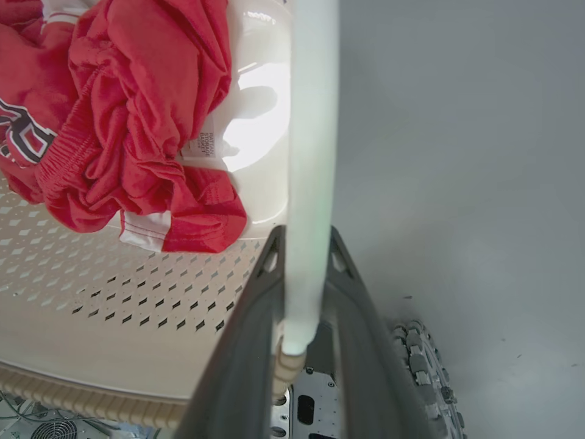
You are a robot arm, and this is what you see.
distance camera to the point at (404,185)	43.7 cm.
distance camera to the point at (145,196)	21.2 cm.
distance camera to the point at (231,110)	24.6 cm.
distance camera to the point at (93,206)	20.6 cm.
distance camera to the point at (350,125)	42.6 cm.
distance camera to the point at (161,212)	23.4 cm.
